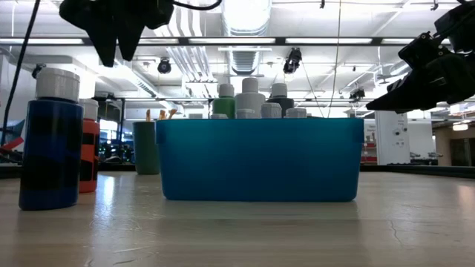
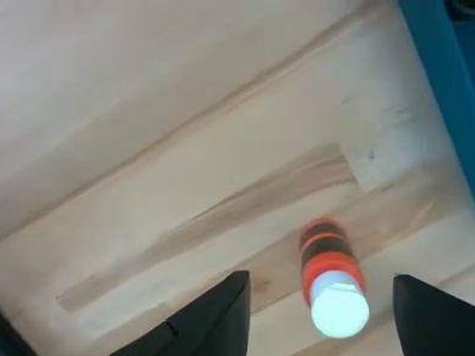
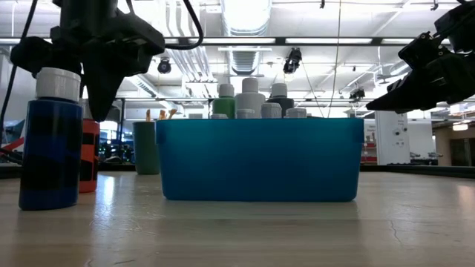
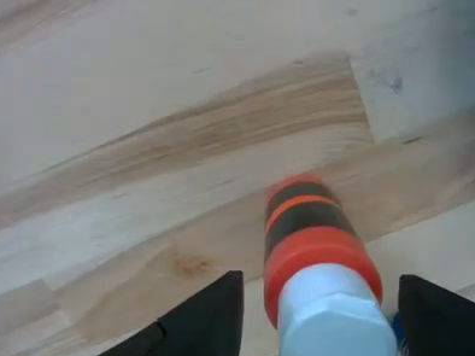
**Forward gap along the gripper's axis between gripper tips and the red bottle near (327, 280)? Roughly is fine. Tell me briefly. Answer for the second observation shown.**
73 millimetres or so.

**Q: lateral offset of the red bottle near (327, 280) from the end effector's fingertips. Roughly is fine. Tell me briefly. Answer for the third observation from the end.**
Should be 9 millimetres to the right.

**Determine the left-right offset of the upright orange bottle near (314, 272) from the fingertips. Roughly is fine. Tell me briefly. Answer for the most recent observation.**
Around 3 millimetres to the left.

